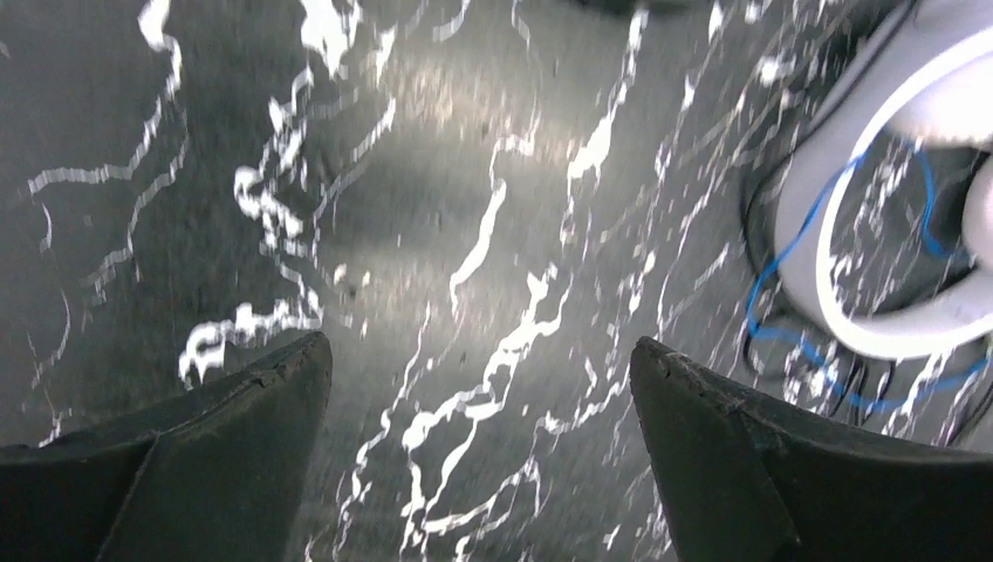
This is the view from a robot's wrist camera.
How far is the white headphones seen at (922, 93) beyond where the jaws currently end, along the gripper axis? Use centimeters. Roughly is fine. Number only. 12
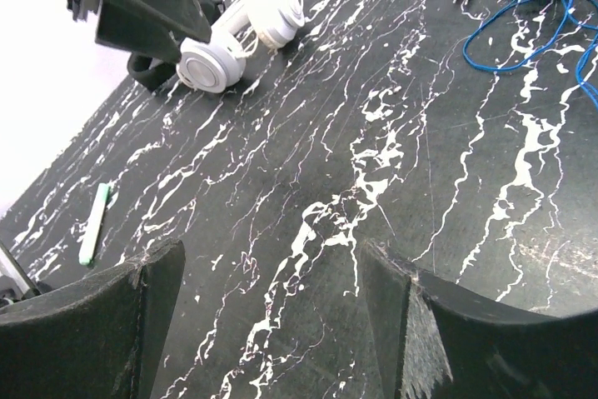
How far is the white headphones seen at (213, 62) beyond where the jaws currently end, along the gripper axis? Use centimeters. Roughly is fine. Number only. 33
